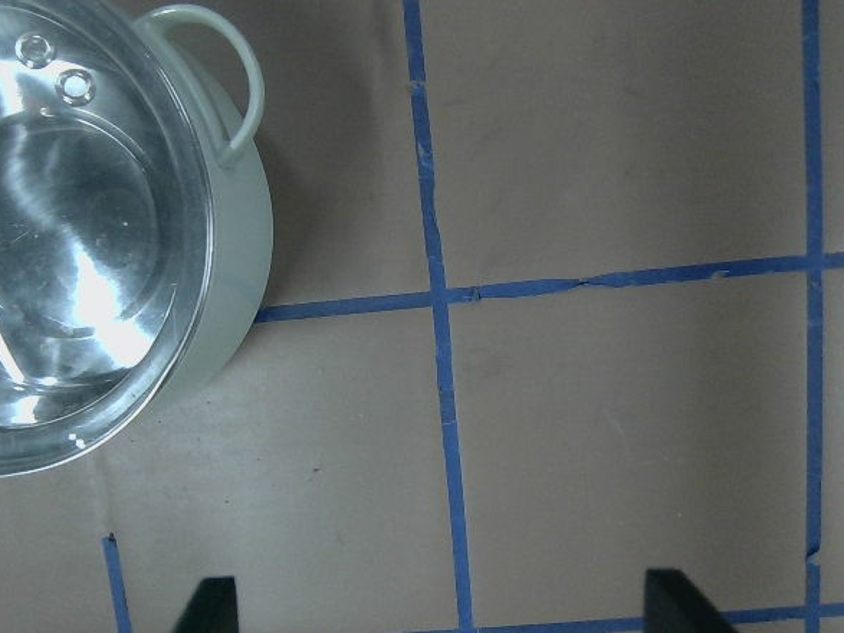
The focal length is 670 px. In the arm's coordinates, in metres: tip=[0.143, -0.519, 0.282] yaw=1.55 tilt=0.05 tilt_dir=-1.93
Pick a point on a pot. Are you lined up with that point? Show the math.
Pot: pixel (98, 209)
Going straight down, the gripper lands at: (427, 391)
Gap right in the picture: about -0.189 m
Gap up in the picture: about 0.120 m
Picture right, in the arm's axes = (cos(yaw), sin(yaw)) = (cos(1.55), sin(1.55)) = (0.021, 1.000)
Picture up, in the arm's axes = (-sin(yaw), cos(yaw)) = (-1.000, 0.021)
Move = gap right * picture right + gap up * picture up = -0.189 * (0.021, 1.000) + 0.120 * (-1.000, 0.021) = (-0.124, -0.186) m
New position = tip + move = (0.143, -0.519) + (-0.124, -0.186) = (0.019, -0.705) m
Distance to move = sqrt((-0.124)^2 + (-0.186)^2) = 0.224 m
Lined up (within 0.02 m)? 0.224 >= 0.02, so no
